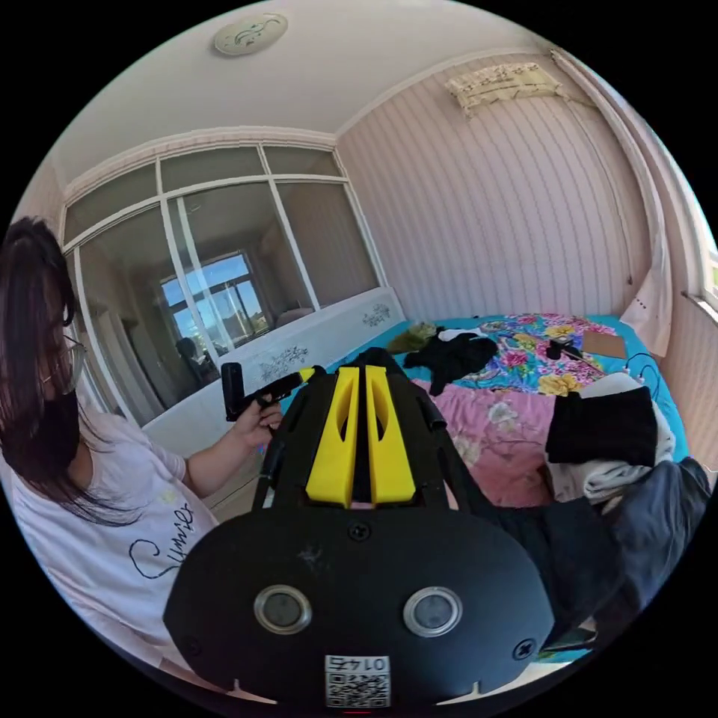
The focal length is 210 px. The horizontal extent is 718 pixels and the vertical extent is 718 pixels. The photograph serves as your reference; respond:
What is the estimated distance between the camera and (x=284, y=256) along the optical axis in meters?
1.81

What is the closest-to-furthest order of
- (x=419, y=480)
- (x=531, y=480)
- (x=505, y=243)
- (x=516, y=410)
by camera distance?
1. (x=419, y=480)
2. (x=531, y=480)
3. (x=516, y=410)
4. (x=505, y=243)

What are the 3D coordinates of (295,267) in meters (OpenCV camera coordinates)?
(-0.638, -0.952, 1.814)

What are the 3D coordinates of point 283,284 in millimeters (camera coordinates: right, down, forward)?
(-774, -805, 1869)

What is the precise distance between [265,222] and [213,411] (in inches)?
70.62

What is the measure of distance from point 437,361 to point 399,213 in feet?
5.37

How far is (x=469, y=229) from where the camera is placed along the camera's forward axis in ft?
4.89

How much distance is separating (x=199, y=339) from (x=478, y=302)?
2.54 meters

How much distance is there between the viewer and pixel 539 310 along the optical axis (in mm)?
1417

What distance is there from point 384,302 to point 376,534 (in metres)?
2.38

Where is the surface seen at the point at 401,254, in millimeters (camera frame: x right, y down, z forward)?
(419, -1231, 2086)

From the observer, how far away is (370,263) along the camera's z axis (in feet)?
7.67

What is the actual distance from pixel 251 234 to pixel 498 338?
2295 mm

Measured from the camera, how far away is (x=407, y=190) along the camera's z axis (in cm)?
160.9

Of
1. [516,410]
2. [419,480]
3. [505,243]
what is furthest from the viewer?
[505,243]

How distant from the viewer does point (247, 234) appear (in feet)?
5.14

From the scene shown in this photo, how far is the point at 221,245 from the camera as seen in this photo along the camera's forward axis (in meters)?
1.43

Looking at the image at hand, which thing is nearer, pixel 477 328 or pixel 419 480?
pixel 419 480

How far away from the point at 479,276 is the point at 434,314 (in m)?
0.65

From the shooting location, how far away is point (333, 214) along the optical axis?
78.88 inches

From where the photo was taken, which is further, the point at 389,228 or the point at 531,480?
the point at 389,228

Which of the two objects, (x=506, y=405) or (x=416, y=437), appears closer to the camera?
(x=416, y=437)

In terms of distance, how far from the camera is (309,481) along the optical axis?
62mm
